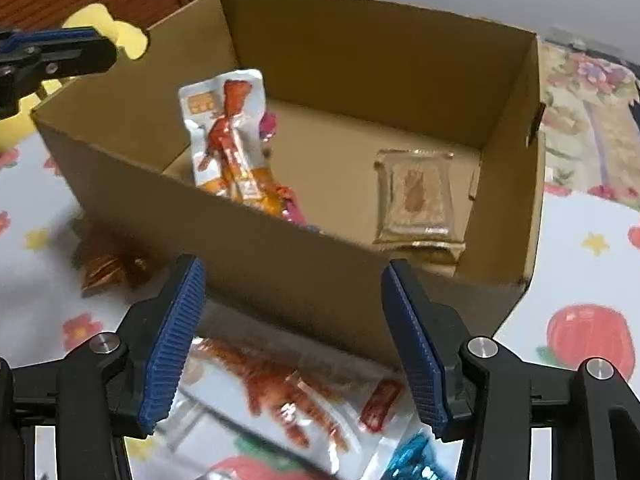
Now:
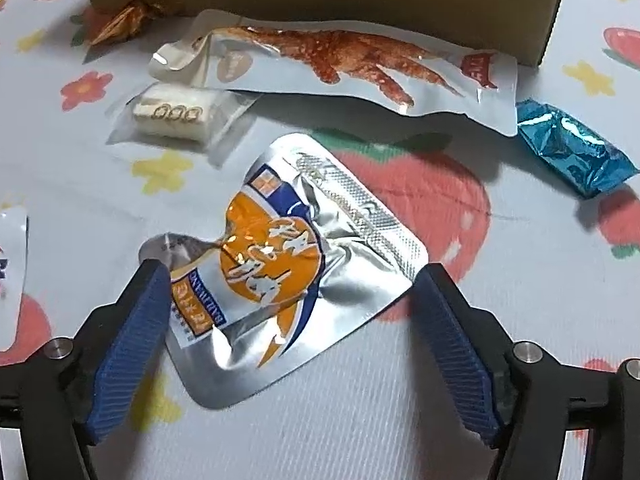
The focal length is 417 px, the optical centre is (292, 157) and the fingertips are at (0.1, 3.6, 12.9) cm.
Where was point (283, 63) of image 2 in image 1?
[225, 379]
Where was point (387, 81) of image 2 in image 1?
[294, 424]
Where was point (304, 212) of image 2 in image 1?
out of view
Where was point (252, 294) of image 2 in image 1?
out of view
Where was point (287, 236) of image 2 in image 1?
out of view
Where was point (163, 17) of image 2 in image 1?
[145, 271]
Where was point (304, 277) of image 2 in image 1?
out of view
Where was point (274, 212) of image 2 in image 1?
out of view
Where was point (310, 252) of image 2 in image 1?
out of view
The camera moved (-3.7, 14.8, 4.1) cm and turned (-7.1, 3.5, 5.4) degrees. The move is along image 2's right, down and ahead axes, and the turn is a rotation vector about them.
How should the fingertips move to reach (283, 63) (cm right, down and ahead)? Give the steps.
Match in image 1: (225, 379)
Lens distortion: too large to triangulate
Estimated depth: about 18.3 cm
Right of the camera = (x - centre x) * depth / focal length = (283 - 292) * 18.3 / 417 = -0.4 cm
Down from the camera = (y - centre y) * depth / focal length = (63 - 157) * 18.3 / 417 = -4.1 cm
From the fingertips = (right, down, depth) - fingertips = (-0.4, -4.1, 18.3) - (0.1, 3.6, 12.9) = (-0.5, -7.7, 5.4) cm
Between the fingers? no
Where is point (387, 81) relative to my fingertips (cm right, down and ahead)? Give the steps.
Match in image 1: (294, 424)
Lens distortion: too large to triangulate
Estimated depth: about 16.2 cm
Right of the camera = (x - centre x) * depth / focal length = (387 - 292) * 16.2 / 417 = 3.7 cm
Down from the camera = (y - centre y) * depth / focal length = (81 - 157) * 16.2 / 417 = -3.0 cm
From the fingertips = (right, down, depth) - fingertips = (3.7, -3.0, 16.2) - (0.1, 3.6, 12.9) = (3.6, -6.6, 3.3) cm
Between the fingers? no
